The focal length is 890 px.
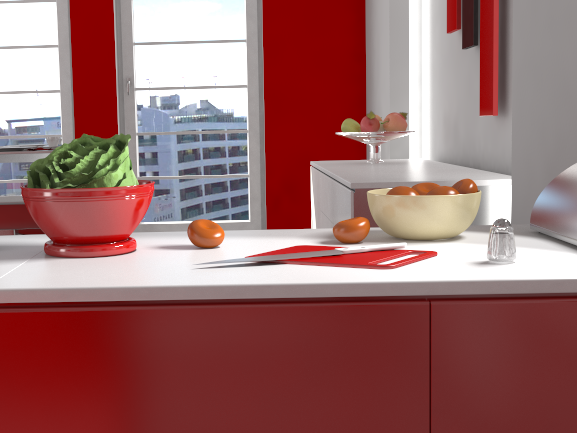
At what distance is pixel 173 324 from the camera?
1.19m

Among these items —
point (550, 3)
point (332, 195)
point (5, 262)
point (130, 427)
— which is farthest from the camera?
point (332, 195)

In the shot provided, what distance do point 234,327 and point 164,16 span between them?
5.15m

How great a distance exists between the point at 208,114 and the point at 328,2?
1.10m

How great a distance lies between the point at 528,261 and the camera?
135cm

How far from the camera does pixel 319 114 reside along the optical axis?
238 inches

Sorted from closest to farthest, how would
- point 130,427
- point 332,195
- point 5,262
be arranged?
point 130,427, point 5,262, point 332,195

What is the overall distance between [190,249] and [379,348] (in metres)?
0.45

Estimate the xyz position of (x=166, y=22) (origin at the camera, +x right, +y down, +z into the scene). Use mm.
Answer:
(-840, -1336, 6056)

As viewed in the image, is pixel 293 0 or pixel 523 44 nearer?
pixel 523 44

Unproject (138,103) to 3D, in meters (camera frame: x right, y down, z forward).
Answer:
(-1.04, -0.79, 6.10)

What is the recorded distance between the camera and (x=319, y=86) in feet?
19.8

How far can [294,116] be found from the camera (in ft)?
19.8

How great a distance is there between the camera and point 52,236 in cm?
145

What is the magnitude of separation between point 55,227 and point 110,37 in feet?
15.5

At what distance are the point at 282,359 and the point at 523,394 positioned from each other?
12.8 inches

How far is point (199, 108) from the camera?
241 inches

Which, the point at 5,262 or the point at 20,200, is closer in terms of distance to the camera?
the point at 5,262

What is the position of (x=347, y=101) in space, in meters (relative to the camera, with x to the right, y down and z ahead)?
(0.39, -0.78, 6.05)

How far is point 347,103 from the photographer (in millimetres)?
6052

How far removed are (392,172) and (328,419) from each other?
2.54 metres

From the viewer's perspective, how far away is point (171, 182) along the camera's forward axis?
6.17 m
